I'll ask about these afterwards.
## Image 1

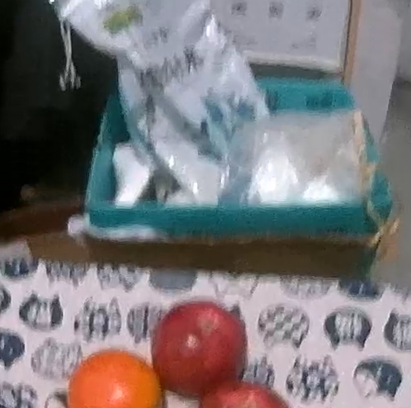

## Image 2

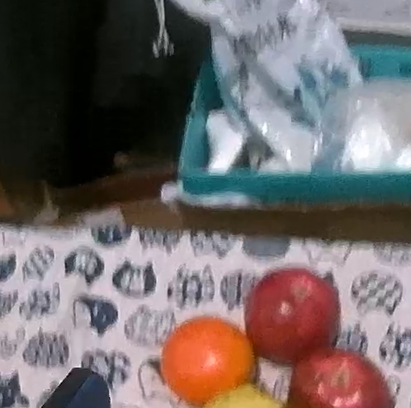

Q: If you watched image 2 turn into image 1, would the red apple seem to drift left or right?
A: Left
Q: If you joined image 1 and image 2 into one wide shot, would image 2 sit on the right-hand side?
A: No
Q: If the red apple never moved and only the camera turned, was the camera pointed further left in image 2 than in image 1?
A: Yes
